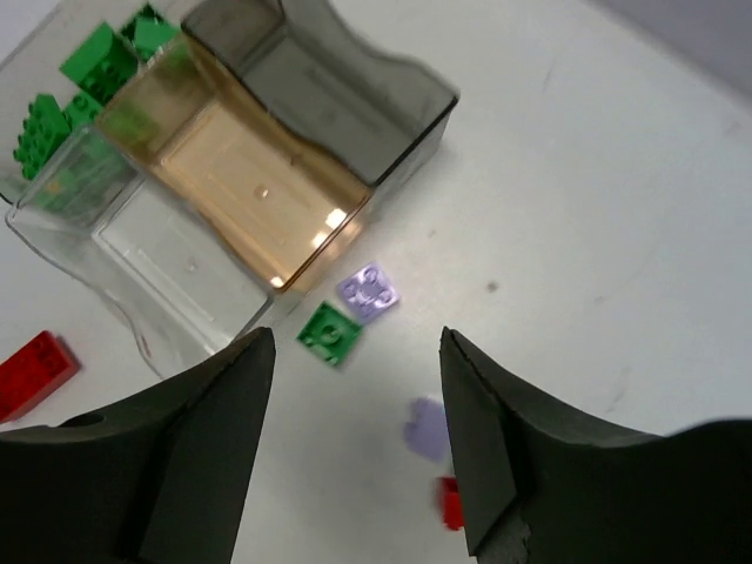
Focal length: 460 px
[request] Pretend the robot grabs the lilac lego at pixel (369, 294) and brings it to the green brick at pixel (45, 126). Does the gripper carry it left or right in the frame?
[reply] Left.
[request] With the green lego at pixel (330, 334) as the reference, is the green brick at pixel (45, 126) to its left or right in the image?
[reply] Left.
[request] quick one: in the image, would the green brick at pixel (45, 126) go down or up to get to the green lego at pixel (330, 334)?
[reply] Down.
